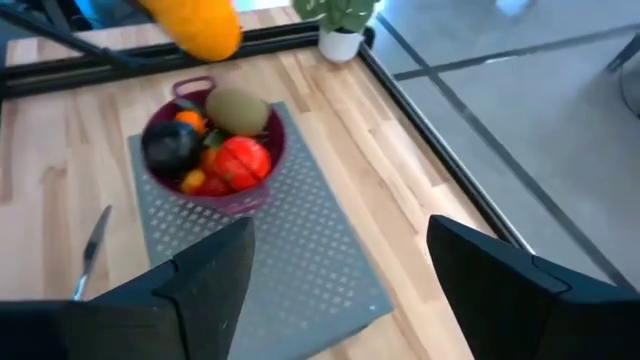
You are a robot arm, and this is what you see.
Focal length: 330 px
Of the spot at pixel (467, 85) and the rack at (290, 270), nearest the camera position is the rack at (290, 270).
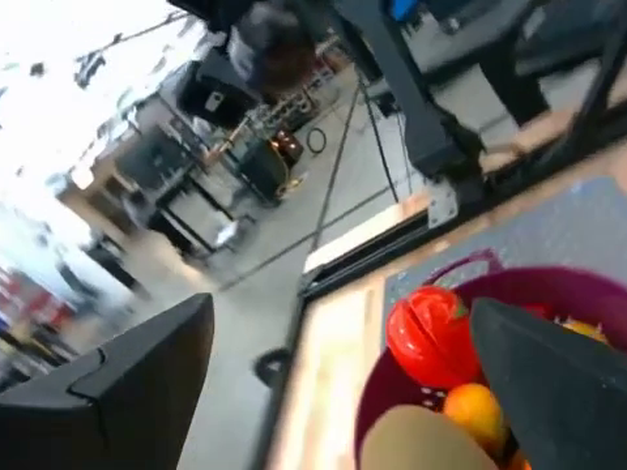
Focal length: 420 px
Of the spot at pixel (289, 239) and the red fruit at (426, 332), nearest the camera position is the red fruit at (426, 332).
